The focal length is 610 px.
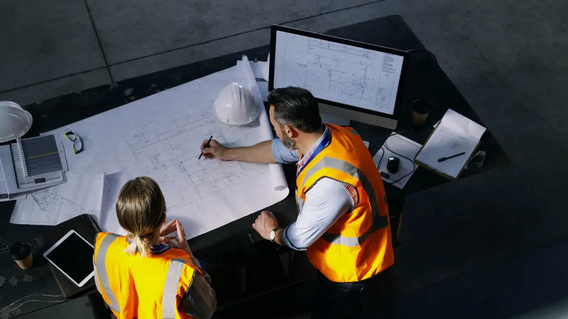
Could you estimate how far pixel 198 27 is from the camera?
4913 millimetres

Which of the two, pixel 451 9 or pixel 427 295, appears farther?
pixel 451 9

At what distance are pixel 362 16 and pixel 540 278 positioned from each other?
2.53 m

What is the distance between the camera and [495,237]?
3.71 meters

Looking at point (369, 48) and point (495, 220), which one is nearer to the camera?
point (369, 48)

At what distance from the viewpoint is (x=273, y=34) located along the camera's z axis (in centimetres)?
267

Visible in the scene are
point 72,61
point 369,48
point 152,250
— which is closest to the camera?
point 152,250

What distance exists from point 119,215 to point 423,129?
1.59 metres

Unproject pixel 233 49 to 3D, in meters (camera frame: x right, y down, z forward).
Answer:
(-0.39, -0.86, 4.75)

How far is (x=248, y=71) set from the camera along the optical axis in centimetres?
313

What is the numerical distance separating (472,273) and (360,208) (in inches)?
61.5

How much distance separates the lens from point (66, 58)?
464cm

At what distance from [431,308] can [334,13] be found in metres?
2.65

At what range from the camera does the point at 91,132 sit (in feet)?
9.46

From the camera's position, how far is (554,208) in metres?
3.85

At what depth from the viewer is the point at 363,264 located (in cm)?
248

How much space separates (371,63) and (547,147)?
2.07m

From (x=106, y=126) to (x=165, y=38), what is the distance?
81.7 inches

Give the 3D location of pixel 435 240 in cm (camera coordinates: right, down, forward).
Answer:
(90, 48, 368)

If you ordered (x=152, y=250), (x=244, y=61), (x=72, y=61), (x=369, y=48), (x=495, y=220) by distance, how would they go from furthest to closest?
1. (x=72, y=61)
2. (x=495, y=220)
3. (x=244, y=61)
4. (x=369, y=48)
5. (x=152, y=250)

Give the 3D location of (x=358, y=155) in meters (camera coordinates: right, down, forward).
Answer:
(0.28, -0.02, 2.29)

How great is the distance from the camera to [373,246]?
2.47m

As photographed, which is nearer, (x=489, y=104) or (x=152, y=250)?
(x=152, y=250)
